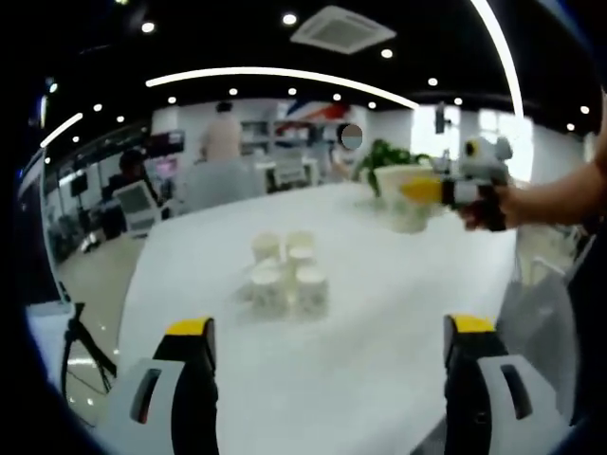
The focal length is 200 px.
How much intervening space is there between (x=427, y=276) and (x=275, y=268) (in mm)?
350

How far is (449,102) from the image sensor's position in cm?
390.3

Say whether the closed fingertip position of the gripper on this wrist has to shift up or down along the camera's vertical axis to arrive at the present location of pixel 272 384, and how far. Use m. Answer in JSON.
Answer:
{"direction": "down", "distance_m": 0.161}

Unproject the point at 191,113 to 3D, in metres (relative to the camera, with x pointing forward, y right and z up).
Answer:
(3.445, -3.195, 2.891)

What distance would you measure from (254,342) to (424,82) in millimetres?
5886

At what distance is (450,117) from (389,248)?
18.889 feet

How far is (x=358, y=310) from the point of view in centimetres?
35.7

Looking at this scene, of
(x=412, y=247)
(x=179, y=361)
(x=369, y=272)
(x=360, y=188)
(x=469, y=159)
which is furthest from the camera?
(x=360, y=188)

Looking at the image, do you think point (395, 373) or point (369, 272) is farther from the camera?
point (369, 272)

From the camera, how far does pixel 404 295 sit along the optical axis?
38.7 cm

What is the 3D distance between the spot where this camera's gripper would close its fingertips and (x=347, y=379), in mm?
190

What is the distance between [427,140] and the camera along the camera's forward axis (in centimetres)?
480.8

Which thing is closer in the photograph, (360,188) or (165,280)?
(165,280)

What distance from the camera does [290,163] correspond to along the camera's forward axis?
291.5 cm

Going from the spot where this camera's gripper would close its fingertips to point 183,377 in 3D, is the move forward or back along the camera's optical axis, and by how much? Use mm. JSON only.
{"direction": "back", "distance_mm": 75}

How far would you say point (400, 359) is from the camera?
25.0cm

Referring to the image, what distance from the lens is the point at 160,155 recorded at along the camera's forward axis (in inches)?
75.73

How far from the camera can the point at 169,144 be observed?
1.981 meters

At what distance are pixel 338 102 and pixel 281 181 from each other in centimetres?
425.6

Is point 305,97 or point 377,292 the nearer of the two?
point 377,292

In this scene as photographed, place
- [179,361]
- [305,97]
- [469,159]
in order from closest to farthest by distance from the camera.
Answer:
1. [179,361]
2. [469,159]
3. [305,97]

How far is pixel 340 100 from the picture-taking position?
535.3 centimetres

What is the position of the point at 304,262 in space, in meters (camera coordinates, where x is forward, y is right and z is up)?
(0.374, -0.035, -0.054)

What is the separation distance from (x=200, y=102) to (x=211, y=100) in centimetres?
30.1

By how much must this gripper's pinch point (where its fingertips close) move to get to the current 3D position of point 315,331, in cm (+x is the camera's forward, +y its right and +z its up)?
(19.0, -1.1, -11.6)

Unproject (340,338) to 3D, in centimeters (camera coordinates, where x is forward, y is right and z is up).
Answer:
(29.9, 2.8, -17.3)

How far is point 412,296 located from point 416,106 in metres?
6.358
